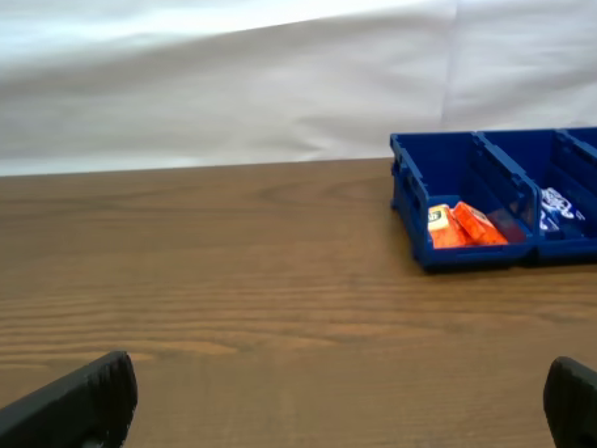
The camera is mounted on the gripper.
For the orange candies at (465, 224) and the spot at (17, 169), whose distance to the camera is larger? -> the spot at (17, 169)
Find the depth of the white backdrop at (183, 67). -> around 54.2 centimeters
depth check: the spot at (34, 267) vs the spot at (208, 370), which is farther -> the spot at (34, 267)
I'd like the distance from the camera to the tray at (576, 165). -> around 42.1 centimeters
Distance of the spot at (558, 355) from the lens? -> around 29.7 centimeters
